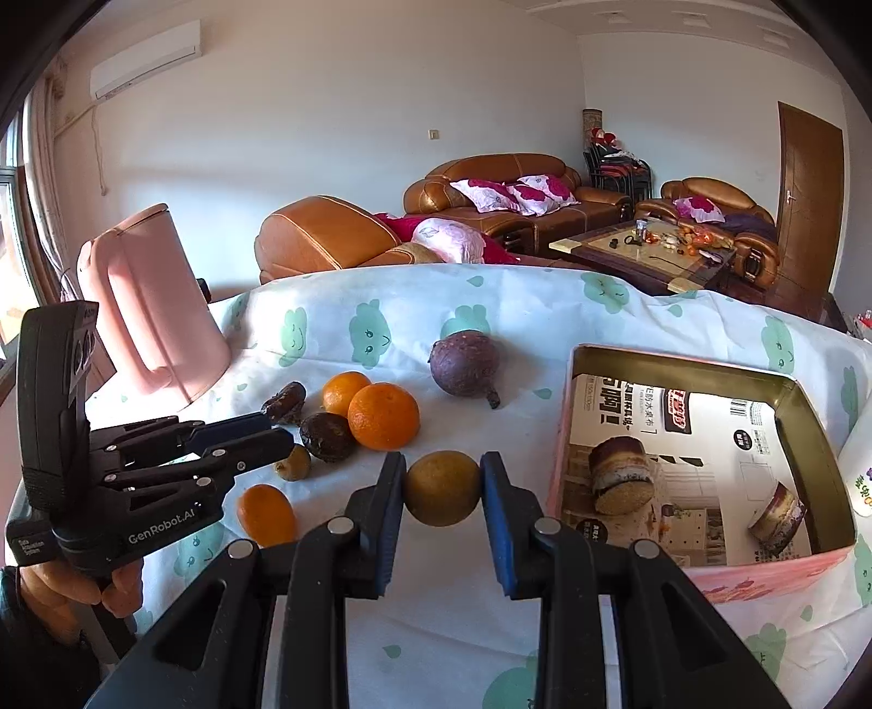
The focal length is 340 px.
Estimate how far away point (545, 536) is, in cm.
7.2
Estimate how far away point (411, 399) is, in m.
0.219
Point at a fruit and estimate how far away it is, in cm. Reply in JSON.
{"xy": [382, 412], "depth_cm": 20.4}
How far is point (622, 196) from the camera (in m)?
2.692
